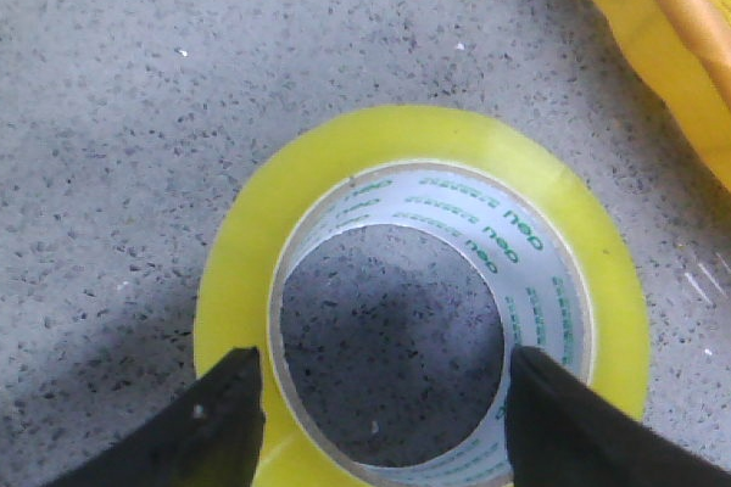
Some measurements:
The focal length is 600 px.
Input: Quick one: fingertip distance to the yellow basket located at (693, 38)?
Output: 5.5 inches
